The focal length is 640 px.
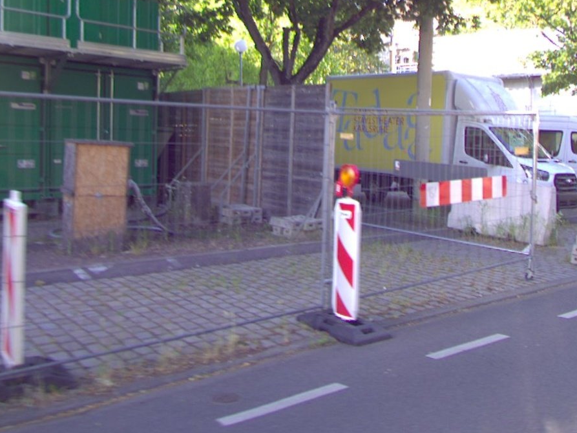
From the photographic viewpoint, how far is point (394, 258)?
9.24 meters

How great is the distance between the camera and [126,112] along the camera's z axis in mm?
13205

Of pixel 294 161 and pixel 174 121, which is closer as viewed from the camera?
pixel 294 161

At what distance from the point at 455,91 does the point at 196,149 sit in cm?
621

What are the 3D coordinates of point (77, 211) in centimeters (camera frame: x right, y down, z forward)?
(-284, -8, 865)

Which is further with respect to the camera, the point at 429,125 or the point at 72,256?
the point at 429,125

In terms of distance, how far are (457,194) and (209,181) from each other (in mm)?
7519

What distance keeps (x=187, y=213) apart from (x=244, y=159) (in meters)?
1.76

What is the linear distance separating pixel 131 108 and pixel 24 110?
2229mm

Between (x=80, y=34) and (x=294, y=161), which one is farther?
(x=80, y=34)

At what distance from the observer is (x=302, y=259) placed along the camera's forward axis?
28.5 feet

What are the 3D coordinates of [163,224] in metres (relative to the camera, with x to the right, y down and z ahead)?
(-2.19, 0.12, 11.31)

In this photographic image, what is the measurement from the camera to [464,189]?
289 inches

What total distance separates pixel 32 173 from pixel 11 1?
303 centimetres

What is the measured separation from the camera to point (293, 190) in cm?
1157

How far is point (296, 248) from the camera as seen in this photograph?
31.4ft

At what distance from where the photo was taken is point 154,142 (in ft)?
44.8

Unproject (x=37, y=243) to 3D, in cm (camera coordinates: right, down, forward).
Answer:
(-352, 36, 906)

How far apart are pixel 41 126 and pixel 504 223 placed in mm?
8677

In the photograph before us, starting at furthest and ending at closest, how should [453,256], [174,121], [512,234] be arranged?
[174,121] > [512,234] > [453,256]

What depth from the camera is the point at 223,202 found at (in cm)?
1217

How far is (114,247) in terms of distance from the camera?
8.93m

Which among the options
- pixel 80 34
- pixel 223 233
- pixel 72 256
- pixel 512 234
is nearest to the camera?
pixel 72 256
